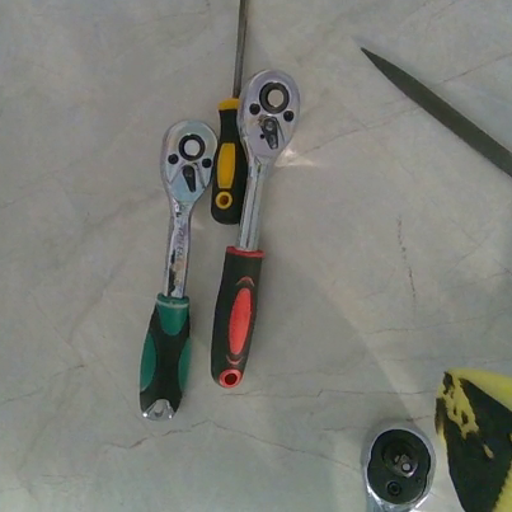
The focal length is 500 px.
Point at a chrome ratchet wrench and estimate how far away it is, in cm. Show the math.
Position in the image: (189, 140)
Endpoints: (154, 420), (192, 121)
Apparent size = √((192 - 154)² + (420 - 121)²) = 301 px
True size ≈ 15.2 cm
Depth = focal length × true size / apparent size = 500 × 15.2 / 301 = 25.2 cm
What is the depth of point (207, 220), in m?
0.259
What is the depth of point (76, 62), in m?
0.306
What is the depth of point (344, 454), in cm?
22.0
